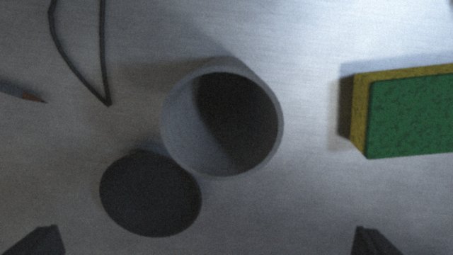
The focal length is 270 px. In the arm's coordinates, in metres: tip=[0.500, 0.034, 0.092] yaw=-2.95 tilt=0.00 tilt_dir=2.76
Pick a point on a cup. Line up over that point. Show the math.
Cup: at (221, 121)
Spot straight below the gripper: (222, 100)
Offset right in the picture ≈ 0.001 m
Offset up in the picture ≈ -0.007 m
Picture right, in the arm's axes = (cos(yaw), sin(yaw)) = (cos(-2.95), sin(-2.95)) = (-0.982, -0.190)
Picture up, in the arm's axes = (-sin(yaw), cos(yaw)) = (0.190, -0.982)
Move = offset right × picture right + offset up × picture up = 0.001 × (-0.982, -0.190) + (-0.007) × (0.190, -0.982) = (-0.002, 0.007) m
New position = tip + move = (0.500, 0.034) + (-0.002, 0.007) = (0.498, 0.041) m
Distance to move = √((-0.002)² + 0.007²) = 0.007 m
Already lined up (within 0.02 m)? 0.007 < 0.02, so yes
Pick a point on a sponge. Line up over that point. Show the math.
Sponge: at (403, 112)
Spot straight below the gripper: (222, 100)
Offset right in the picture ≈ 0.145 m
Offset up in the picture ≈ -0.002 m
Picture right, in the arm's axes = (cos(yaw), sin(yaw)) = (cos(-2.95), sin(-2.95)) = (-0.982, -0.190)
Picture up, in the arm's axes = (-sin(yaw), cos(yaw)) = (0.190, -0.982)
Move = offset right × picture right + offset up × picture up = 0.145 × (-0.982, -0.190) + (-0.002) × (0.190, -0.982) = (-0.143, -0.026) m
New position = tip + move = (0.500, 0.034) + (-0.143, -0.026) = (0.357, 0.008) m
Distance to move = √((-0.143)² + (-0.026)²) = 0.145 m
Already lined up (within 0.02 m)? 0.145 ≥ 0.02, so no
